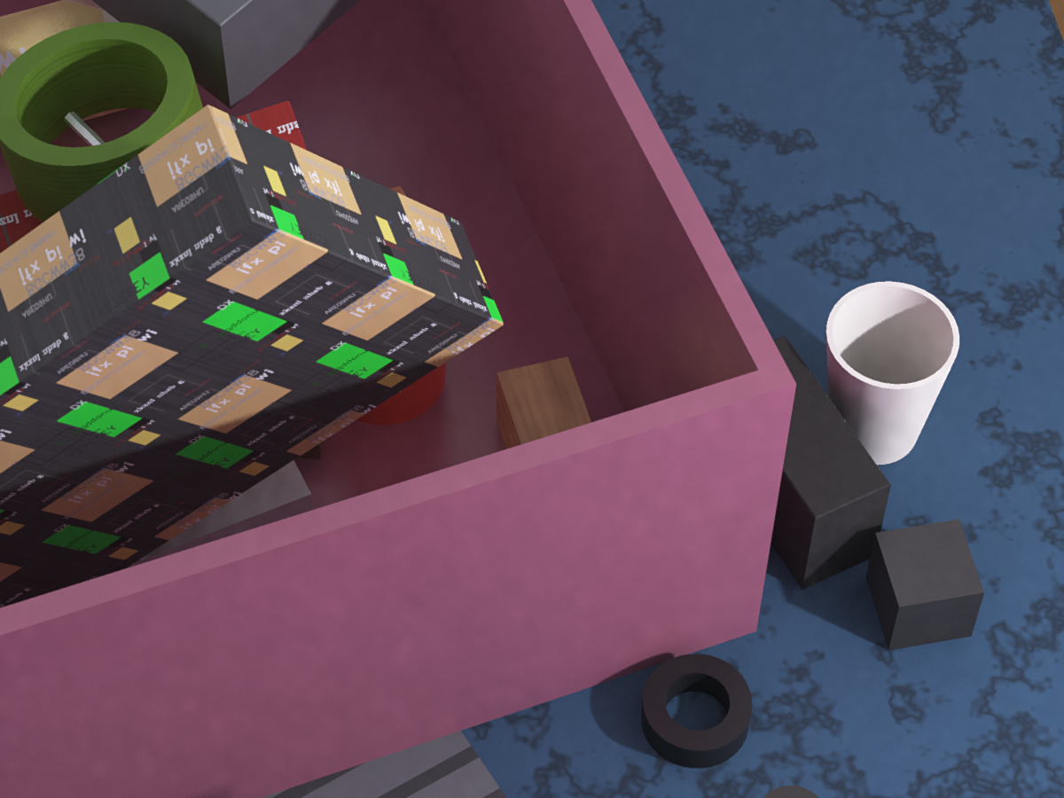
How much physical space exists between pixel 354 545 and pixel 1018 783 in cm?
37.8

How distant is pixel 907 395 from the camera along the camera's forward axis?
1369 millimetres

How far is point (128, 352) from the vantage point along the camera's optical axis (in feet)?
3.80

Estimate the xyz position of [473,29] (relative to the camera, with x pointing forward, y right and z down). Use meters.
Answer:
(1.522, -0.033, -0.207)

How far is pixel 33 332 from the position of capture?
114.6 centimetres

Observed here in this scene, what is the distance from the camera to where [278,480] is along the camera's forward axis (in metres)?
1.40

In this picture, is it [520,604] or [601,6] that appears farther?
[601,6]

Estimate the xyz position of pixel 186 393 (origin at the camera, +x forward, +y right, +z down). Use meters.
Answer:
(1.211, -0.154, -0.003)

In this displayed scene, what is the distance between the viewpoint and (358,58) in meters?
1.59

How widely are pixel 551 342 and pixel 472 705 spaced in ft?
0.78

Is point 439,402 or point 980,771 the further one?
point 439,402

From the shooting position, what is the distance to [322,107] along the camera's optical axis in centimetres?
157.0

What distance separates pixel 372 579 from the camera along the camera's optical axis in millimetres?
1197

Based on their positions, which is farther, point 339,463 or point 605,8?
point 605,8

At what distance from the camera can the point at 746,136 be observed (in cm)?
156.6

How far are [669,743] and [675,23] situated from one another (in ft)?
1.60

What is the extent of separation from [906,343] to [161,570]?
0.47 meters
